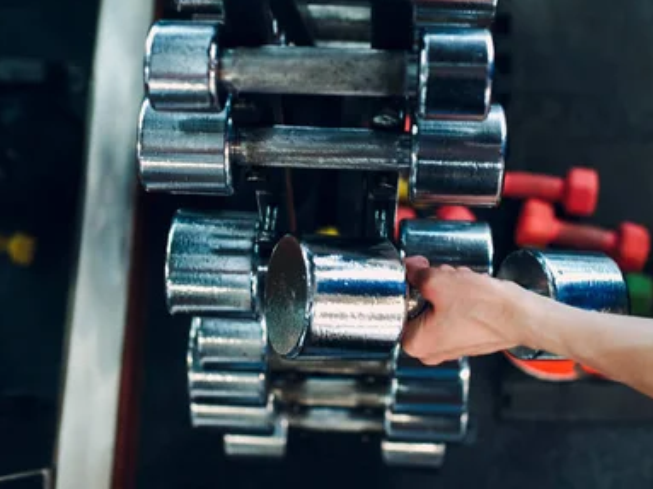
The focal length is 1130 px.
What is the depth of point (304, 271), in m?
0.912
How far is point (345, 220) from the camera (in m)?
1.171
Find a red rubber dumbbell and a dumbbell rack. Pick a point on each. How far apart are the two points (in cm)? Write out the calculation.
Red rubber dumbbell: pixel (582, 235), depth ≈ 145.9 cm
Dumbbell rack: pixel (384, 132), depth ≈ 98.1 cm
Gap across the image ≈ 28.8 cm
Depth gap = 145.9 - 98.1 = 47.8 cm
Straight-line distance = √(gap across the image² + depth gap²) = √(28.8² + 47.8²) = 55.8 cm
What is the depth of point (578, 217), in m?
1.509
